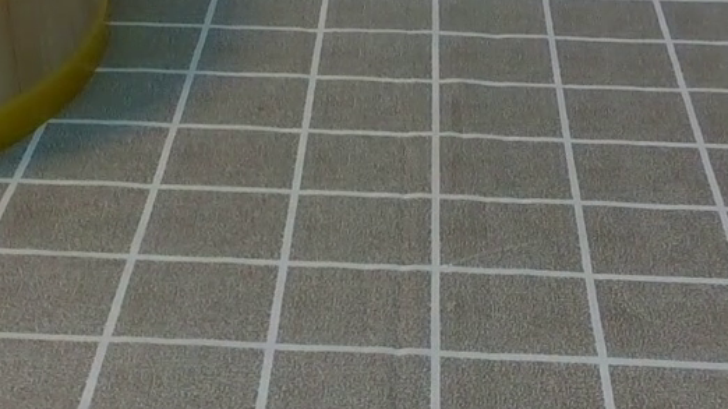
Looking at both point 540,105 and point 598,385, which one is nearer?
point 598,385

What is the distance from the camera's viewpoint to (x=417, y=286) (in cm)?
38.1

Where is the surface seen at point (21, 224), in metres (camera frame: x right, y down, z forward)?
(-0.109, 0.006, 0.398)

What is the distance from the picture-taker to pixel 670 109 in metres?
0.471

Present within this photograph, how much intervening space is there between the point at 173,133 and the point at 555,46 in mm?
162

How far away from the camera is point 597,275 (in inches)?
15.28

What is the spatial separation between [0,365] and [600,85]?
252 millimetres

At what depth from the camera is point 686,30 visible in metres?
0.523

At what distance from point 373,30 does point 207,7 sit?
0.072 m

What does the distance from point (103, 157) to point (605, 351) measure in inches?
7.20

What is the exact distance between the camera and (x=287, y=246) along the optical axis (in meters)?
0.394

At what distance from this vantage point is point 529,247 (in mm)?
399

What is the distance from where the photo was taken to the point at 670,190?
1.406ft

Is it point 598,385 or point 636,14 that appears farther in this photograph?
point 636,14

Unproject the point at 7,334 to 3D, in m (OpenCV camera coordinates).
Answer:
(-0.101, 0.037, 0.356)

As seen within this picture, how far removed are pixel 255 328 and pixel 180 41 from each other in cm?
17.9

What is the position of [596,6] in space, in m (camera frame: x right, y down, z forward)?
(0.098, -0.084, 0.540)

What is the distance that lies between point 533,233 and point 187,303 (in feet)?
0.372

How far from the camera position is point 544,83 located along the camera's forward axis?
0.485 m

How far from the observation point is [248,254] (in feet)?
1.280
